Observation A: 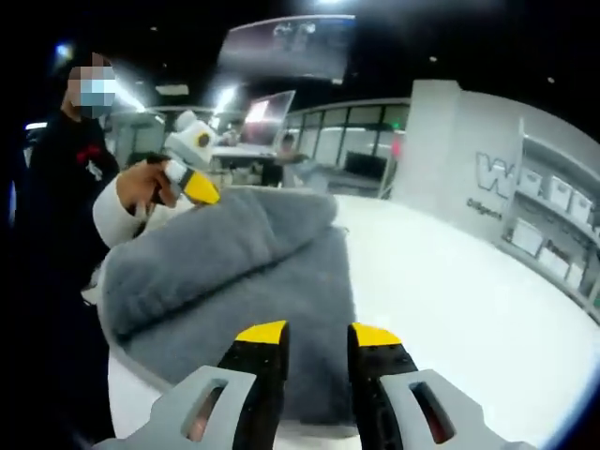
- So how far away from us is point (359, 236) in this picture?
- 425 millimeters.
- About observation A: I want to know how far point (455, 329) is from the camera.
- 178 millimeters.
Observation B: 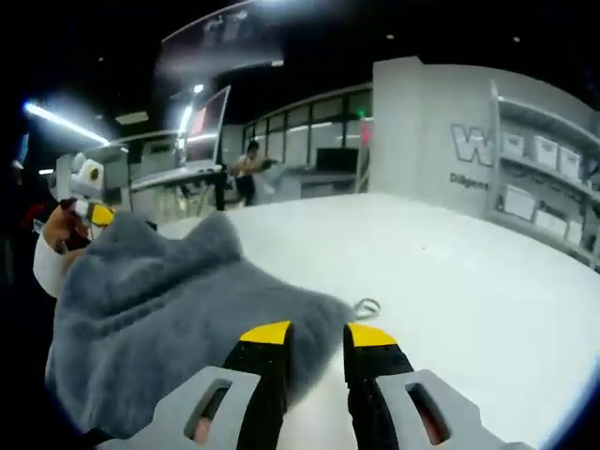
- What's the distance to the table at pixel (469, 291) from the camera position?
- 207 millimeters.
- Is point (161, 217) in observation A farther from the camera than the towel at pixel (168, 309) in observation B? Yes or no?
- Yes.
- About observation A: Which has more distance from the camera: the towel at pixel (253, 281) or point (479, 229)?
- Point (479, 229).
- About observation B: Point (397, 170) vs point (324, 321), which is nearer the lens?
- Point (324, 321).
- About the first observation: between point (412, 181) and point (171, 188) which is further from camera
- Point (412, 181).
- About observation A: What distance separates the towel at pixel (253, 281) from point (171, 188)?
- 191 millimeters.
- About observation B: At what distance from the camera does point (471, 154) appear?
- 1764 millimeters.
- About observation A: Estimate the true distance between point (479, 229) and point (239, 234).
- 2947 millimeters.
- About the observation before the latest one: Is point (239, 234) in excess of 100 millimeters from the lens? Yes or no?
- Yes.
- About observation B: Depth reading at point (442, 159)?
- 2086 millimeters.
